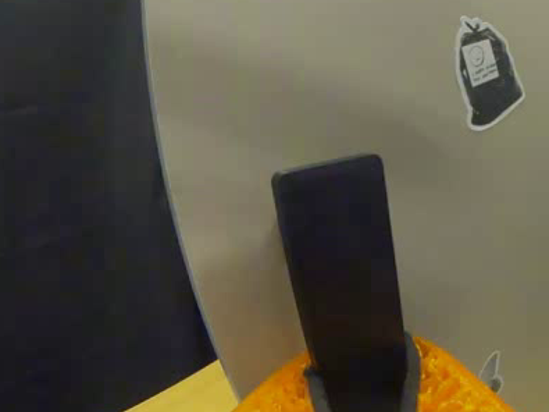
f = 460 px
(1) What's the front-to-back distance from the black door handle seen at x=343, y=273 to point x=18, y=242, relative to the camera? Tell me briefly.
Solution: Something like 85.4 cm.
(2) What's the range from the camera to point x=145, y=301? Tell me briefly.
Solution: It's roughly 113.6 cm from the lens.
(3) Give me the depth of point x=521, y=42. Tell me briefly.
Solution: It's 16.1 cm away.
